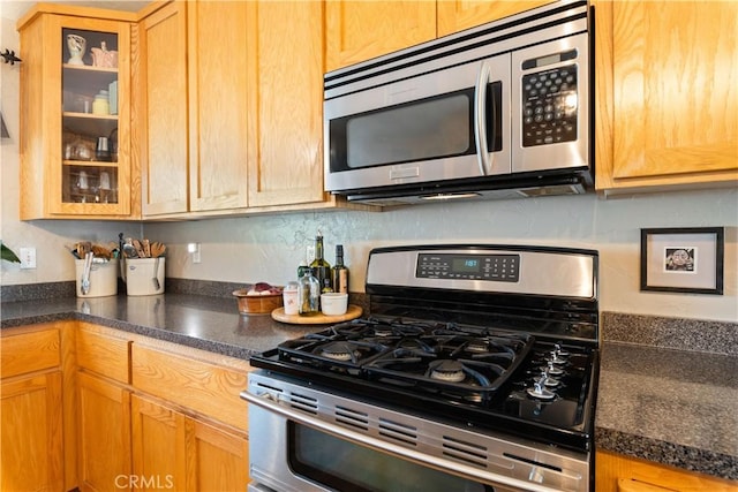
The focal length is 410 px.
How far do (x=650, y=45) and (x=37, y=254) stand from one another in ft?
9.17

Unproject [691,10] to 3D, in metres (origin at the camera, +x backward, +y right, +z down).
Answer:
(-0.88, 0.69, -0.51)

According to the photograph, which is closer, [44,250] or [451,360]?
[451,360]

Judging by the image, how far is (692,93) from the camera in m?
0.87

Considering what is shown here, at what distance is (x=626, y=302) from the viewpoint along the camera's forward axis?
3.91 feet

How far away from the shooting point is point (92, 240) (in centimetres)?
240

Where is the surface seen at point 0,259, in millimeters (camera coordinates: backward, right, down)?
(-2086, -1883, 71)

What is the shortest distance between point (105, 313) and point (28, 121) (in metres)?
1.20

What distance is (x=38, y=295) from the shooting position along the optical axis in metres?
2.20

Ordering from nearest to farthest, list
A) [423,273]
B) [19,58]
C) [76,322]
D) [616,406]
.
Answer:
[616,406]
[423,273]
[76,322]
[19,58]

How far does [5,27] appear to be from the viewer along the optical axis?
7.02 feet

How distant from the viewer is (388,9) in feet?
4.23

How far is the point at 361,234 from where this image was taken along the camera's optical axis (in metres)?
1.73

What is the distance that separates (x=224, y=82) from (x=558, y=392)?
1.68 meters

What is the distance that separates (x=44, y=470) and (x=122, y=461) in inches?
17.3

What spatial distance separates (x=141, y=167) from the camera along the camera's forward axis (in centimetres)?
213

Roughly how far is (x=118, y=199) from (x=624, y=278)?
90.5 inches

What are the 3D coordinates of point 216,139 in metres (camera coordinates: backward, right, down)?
(-1.77, -0.66, -0.46)

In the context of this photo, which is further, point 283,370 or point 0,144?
point 0,144

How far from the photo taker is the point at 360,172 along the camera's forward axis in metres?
1.34

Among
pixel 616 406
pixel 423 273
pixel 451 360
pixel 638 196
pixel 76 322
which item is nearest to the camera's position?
pixel 616 406

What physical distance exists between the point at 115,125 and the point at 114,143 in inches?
3.8

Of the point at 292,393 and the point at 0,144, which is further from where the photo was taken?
the point at 0,144
